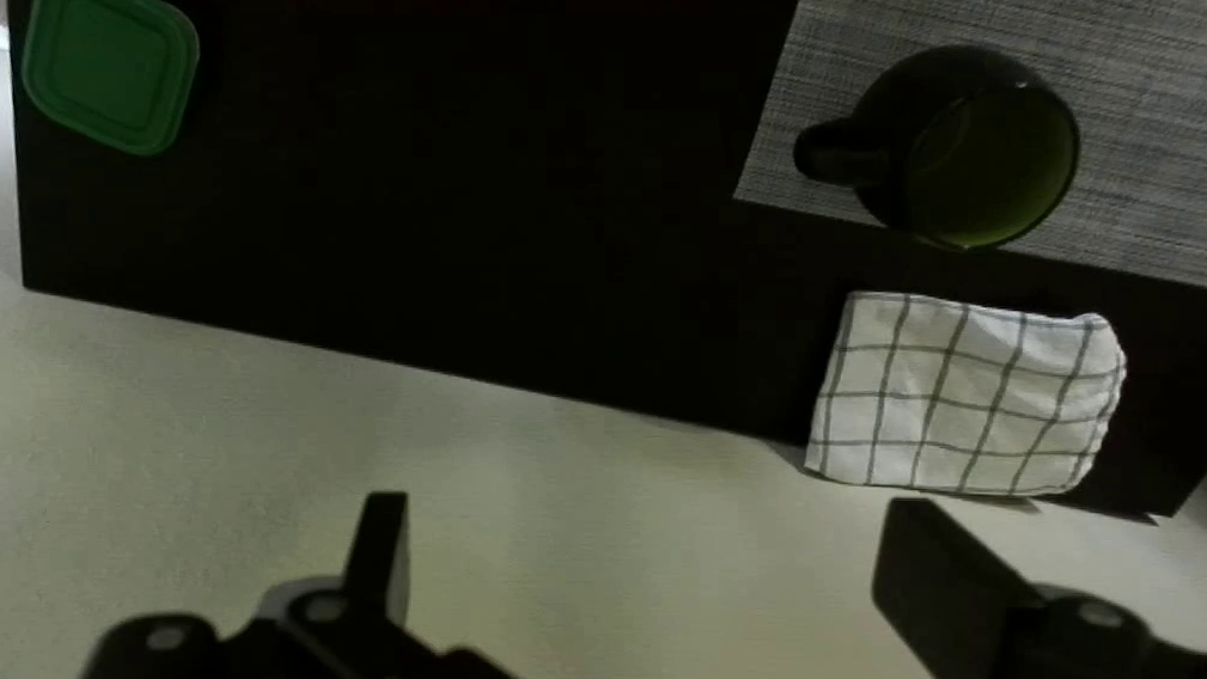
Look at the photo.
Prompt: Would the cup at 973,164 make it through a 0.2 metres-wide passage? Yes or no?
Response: Yes.

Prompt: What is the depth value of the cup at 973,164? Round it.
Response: 0.48 metres.

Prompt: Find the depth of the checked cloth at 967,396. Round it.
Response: 0.62 metres.

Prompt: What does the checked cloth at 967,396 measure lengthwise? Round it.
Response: 0.20 metres.

